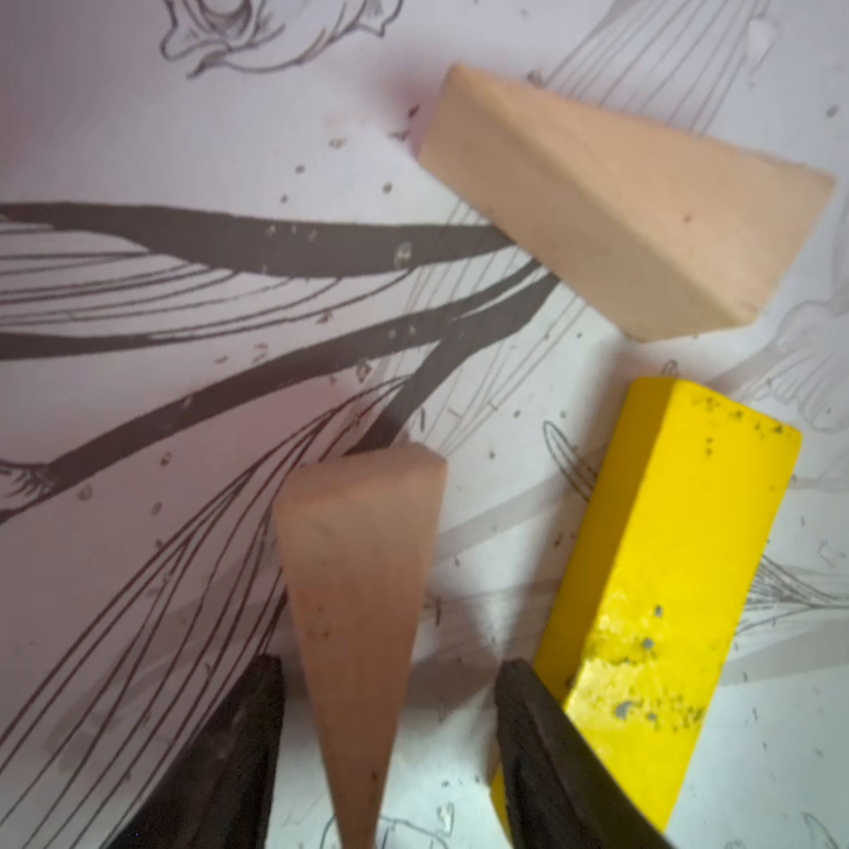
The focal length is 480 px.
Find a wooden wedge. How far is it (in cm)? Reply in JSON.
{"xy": [668, 222], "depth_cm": 7.2}
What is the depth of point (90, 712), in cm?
9.2
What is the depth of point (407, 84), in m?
0.095
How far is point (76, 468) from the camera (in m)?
0.090
